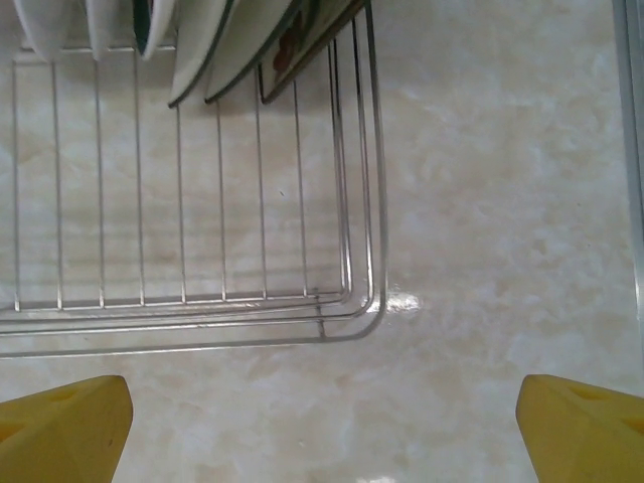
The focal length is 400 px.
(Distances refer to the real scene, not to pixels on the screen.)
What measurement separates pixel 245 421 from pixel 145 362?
0.09 meters

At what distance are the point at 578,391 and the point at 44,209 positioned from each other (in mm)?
364

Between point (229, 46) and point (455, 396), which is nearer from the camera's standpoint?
point (229, 46)

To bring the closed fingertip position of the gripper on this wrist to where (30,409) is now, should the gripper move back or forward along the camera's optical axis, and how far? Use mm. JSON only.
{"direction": "back", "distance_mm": 21}

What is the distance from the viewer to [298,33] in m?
0.23

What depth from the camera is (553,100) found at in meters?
0.33

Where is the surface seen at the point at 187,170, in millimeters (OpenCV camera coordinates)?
(-108, -61, 318)

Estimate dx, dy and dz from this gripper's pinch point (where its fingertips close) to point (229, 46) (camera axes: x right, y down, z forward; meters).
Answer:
(-0.055, -0.153, 0.139)

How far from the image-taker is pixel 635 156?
1.095ft

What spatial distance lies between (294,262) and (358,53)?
0.18 meters

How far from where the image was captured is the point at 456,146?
328mm

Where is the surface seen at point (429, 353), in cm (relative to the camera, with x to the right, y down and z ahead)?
(8.6, 8.7, 31.7)

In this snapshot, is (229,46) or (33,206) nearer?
(229,46)

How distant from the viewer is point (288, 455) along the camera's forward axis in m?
0.31

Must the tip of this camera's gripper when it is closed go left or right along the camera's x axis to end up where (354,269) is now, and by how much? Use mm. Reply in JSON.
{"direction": "right", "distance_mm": 25}

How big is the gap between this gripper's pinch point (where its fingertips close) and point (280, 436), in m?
0.25

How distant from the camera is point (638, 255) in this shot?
328mm

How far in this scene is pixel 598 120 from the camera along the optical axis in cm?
33.4

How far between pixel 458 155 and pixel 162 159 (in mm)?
242

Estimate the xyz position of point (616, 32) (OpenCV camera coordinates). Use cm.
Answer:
(25.5, -18.5, 34.0)

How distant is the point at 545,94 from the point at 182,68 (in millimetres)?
292

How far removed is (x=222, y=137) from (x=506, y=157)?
23.5 centimetres

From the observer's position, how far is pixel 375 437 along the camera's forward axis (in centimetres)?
31.2

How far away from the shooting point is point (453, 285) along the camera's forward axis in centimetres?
32.1

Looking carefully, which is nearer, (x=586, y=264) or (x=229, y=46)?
(x=229, y=46)
